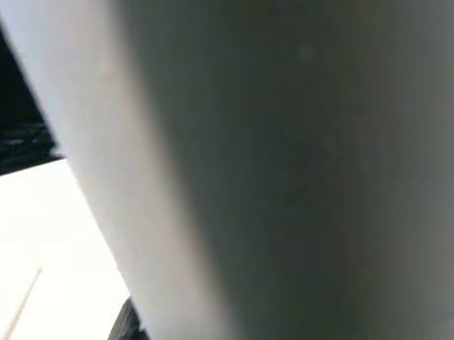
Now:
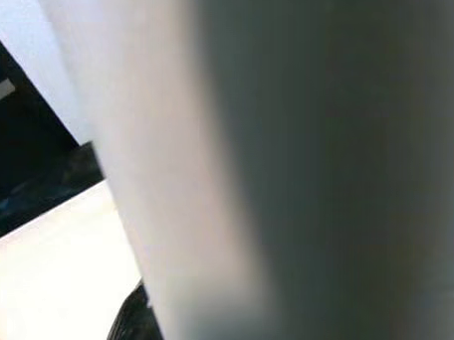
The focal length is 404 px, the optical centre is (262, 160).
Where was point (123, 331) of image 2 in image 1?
on the gripper
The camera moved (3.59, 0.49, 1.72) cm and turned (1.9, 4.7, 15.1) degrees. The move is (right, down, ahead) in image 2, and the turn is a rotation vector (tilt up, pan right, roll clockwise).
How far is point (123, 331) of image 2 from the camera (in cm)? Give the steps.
Match in image 1: it moves with the camera, so can't triangulate
Depth ≈ 6.4 cm
